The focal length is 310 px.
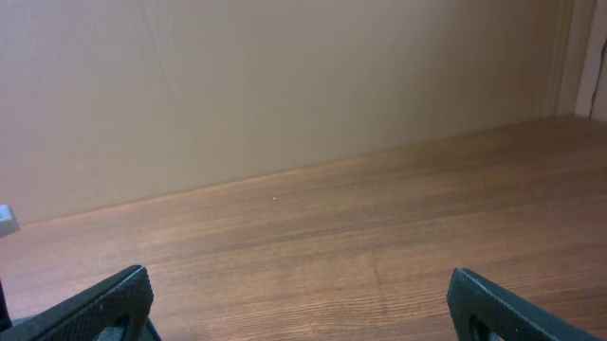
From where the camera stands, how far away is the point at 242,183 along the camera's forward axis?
0.63 m

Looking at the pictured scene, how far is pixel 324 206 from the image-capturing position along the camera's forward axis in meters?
0.49

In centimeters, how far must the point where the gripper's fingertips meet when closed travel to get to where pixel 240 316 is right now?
27.3

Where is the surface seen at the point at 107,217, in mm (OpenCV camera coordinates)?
(-391, 97, 619)

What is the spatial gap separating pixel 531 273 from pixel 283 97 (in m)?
0.45

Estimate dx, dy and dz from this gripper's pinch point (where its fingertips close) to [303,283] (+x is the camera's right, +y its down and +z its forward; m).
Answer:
(0.003, 0.097, 0.260)

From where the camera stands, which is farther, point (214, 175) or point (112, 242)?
point (214, 175)

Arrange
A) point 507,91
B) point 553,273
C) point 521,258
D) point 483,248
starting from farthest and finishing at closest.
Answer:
point 507,91 → point 483,248 → point 521,258 → point 553,273

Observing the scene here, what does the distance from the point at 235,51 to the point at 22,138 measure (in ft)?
1.50

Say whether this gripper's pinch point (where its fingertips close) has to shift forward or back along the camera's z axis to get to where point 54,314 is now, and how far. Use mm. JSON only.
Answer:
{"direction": "back", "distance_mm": 32}

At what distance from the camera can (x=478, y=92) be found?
0.59m

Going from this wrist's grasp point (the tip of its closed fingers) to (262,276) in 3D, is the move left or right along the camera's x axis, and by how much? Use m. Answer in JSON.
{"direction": "left", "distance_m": 0.047}

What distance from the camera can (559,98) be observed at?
0.61 metres

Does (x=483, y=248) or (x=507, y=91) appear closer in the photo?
(x=483, y=248)

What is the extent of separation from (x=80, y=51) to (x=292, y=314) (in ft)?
1.85

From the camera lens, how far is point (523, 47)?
562 mm

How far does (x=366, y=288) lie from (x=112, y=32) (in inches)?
22.44

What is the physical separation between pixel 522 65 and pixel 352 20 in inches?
13.34

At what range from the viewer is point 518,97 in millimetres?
602

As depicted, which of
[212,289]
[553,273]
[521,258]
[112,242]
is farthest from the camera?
[112,242]

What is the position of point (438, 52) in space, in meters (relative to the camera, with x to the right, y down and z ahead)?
(0.253, -0.215, 0.560)

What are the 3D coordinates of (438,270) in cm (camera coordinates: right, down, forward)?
(14.9, 10.9, 33.1)

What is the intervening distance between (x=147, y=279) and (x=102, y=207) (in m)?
0.69

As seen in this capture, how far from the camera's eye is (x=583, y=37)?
56.0 cm

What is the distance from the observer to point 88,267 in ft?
1.54

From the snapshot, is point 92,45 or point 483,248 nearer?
point 483,248

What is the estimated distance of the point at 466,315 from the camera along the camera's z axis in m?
0.09
